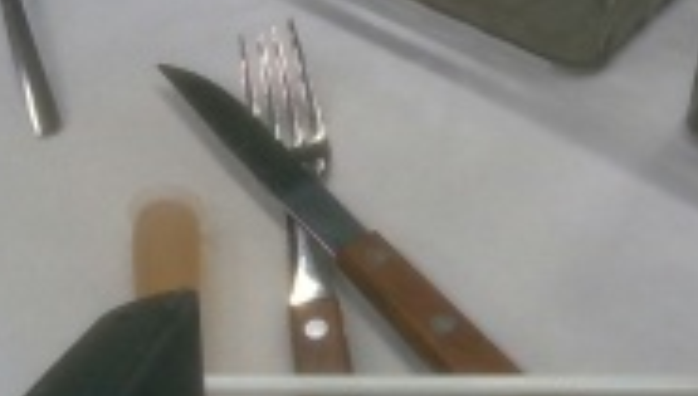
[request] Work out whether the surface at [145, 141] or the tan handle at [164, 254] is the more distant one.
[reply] surface at [145, 141]
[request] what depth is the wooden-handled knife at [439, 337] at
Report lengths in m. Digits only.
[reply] 0.192
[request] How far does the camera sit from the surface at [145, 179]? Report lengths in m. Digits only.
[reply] 0.259
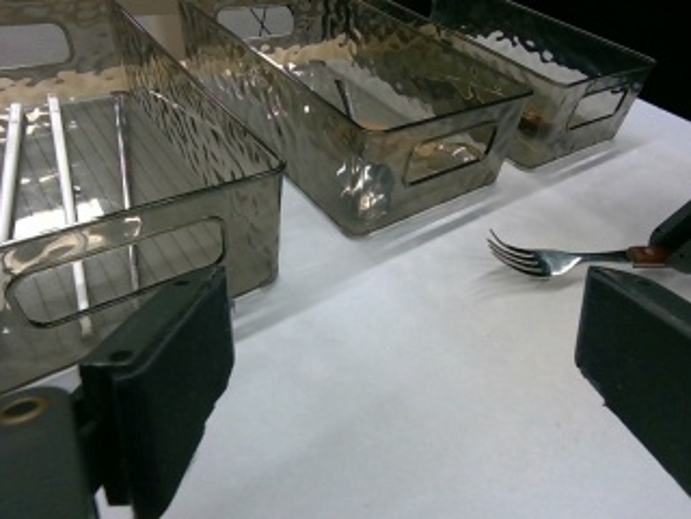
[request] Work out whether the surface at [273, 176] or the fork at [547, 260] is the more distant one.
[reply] fork at [547, 260]
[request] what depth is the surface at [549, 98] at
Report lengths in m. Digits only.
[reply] 0.349
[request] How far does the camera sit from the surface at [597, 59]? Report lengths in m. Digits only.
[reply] 0.450
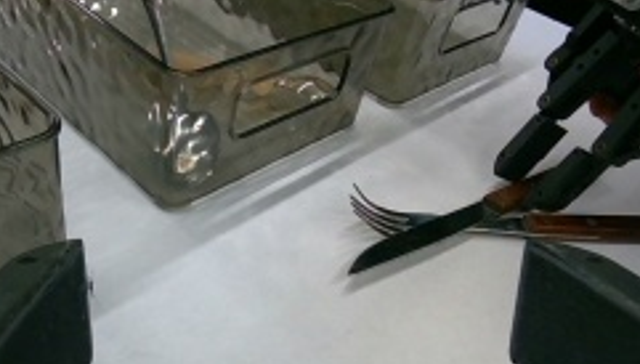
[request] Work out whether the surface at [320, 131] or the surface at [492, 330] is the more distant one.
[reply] surface at [320, 131]
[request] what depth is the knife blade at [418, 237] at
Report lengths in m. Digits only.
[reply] 0.292
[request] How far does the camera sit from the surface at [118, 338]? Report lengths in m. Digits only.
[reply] 0.216
